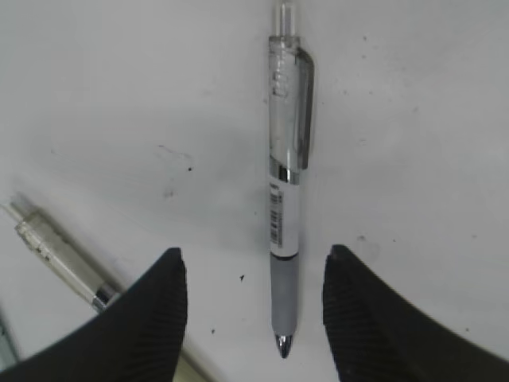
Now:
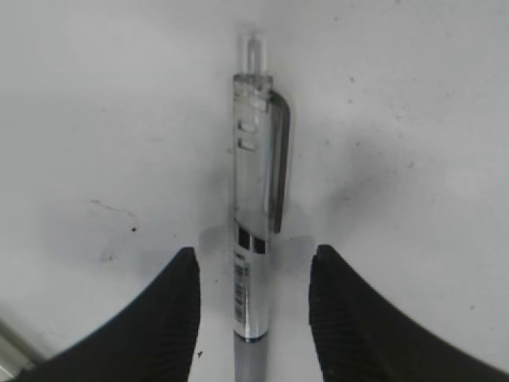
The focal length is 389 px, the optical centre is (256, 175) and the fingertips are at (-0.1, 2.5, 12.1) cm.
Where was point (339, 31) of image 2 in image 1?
out of view
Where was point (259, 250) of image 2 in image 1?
[290, 181]
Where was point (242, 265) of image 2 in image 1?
[277, 193]
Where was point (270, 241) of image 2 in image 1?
[299, 174]
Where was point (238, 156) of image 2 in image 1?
[273, 102]
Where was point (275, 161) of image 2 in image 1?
[302, 106]
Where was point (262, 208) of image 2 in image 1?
[292, 145]
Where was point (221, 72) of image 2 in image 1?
[257, 36]
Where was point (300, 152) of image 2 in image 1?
[322, 100]
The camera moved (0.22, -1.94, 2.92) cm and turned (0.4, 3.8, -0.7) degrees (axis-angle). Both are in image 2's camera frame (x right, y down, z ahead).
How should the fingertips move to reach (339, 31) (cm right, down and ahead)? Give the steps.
Match in image 1: out of view, so can't triangulate
Estimated depth ~ 10.3 cm
Right of the camera = (x - centre x) * depth / focal length = (339 - 256) * 10.3 / 389 = 2.2 cm
Down from the camera = (y - centre y) * depth / focal length = (31 - 175) * 10.3 / 389 = -3.8 cm
Offset = (right, down, depth) - fingertips = (2.2, -3.8, 10.3) - (-0.1, 2.5, 12.1) = (2.3, -6.3, -1.8) cm
If I closed now, would that point be between the fingertips? no
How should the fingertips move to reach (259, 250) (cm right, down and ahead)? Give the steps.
Match in image 1: (290, 181)
Lens distortion: small
With the camera's turn undone = (290, 181) rotated by (-0.4, -3.8, 0.7) degrees = (264, 184)
Parallax in y = 184 - 250 = -66 px
Pixels from centre = 184 - 175 = 9 px
Depth = (focal length * move down - pixels from centre * move ahead) / parallax = (389 * (-1.94) - 9 * 2.92) / (-66) = (-754.66 - 26.28) / (-66) = -780.94 / (-66) = 11.8 cm
Right of the camera = (x - centre x) * depth / focal length = (259 - 256) * 11.8 / 389 = 0.1 cm
Down from the camera = (y - centre y) * depth / focal length = (250 - 175) * 11.8 / 389 = 2.3 cm
Offset = (right, down, depth) - fingertips = (0.1, 2.3, 11.8) - (-0.1, 2.5, 12.1) = (0.2, -0.2, -0.3) cm
If I closed now, would that point be between the fingertips? yes
